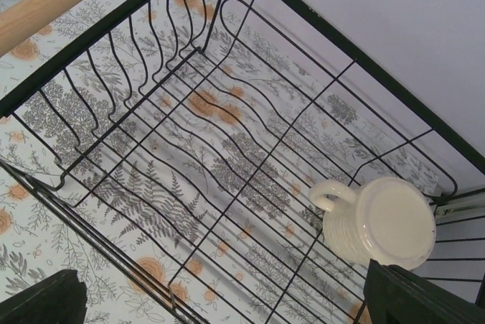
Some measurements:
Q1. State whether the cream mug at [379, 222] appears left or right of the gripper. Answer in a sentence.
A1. The cream mug at [379, 222] lies to the gripper's right.

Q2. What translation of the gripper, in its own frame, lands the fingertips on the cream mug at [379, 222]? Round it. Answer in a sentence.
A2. Measured from the fingertips in the end effector's frame, the cream mug at [379, 222] lies 6 in to the right, 4 in down and 8 in forward.

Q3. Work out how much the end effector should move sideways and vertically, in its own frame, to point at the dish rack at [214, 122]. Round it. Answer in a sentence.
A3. The alignment correction needed for the dish rack at [214, 122] in the end effector's frame is 1 in to the left and 2 in down.

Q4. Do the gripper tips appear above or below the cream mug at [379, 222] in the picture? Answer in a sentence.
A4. The gripper tips appear below the cream mug at [379, 222] in the picture.

